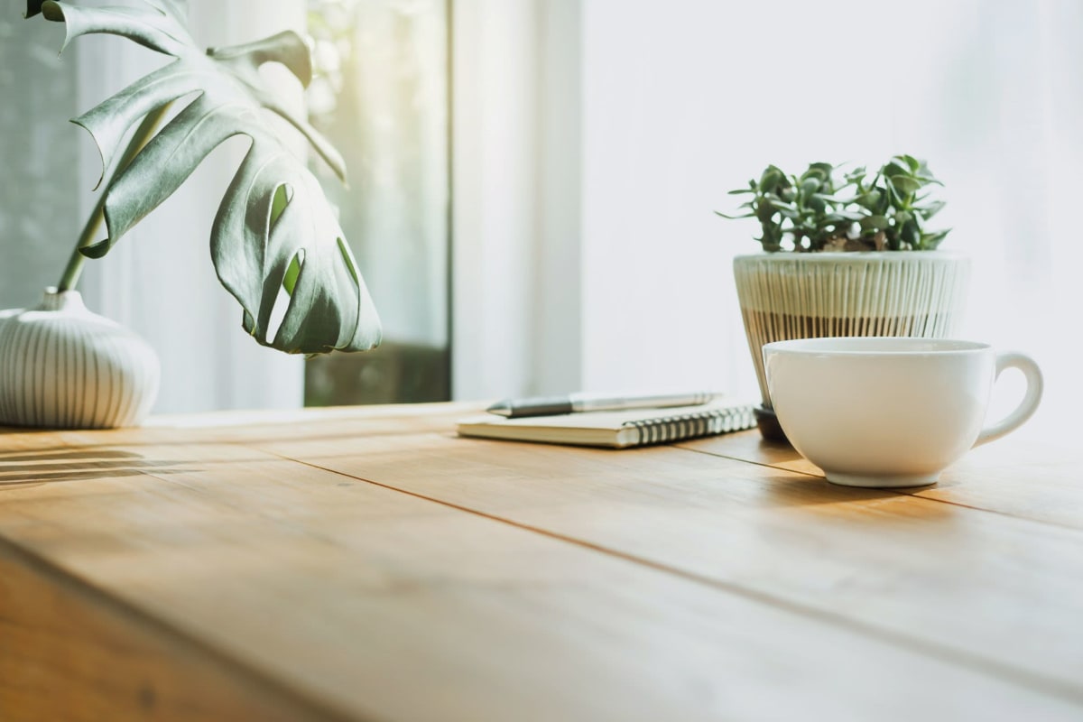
### Please tell me the depth of the white ribbed vase at (848,297) as seen from the camera. Give it in inches. Answer in a sentence.
It's roughly 34.3 inches from the lens.

### the coffee cup vs the spiral notebook, which is further away
Answer in a sentence.
The spiral notebook is the more distant one.

### Does the surface at (1041,263) or the pen sit farther from the camera? Answer in a sentence.
The surface at (1041,263) lies farther out.

### Estimate depth: the succulent plant at (844,207). Give it in inches. Tell me briefly.
Roughly 35.9 inches from the viewpoint.

### How big is the depth gap between the surface at (940,86) and the surface at (860,323) (inches)? Answer in a sentence.
Depth difference is 15.5 inches.

### Is the camera more than 23 inches away from the surface at (985,169)? (Y/N)
Y

### What distance is there between the pen at (594,403) and the succulent plant at (844,207) (inches)? Tell me briefly.
Close to 7.6 inches.

